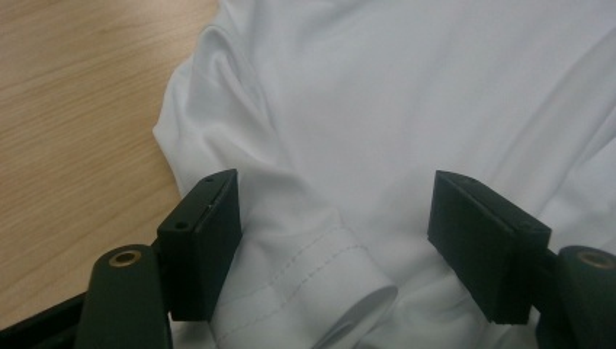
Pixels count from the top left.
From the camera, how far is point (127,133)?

0.127 m.

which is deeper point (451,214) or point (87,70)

Point (87,70).

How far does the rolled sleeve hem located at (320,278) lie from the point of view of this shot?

0.081 m.

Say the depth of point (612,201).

0.098 m.

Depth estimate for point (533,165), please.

0.105 m.

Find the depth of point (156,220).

0.110 m.

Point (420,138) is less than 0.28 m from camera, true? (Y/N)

Y.

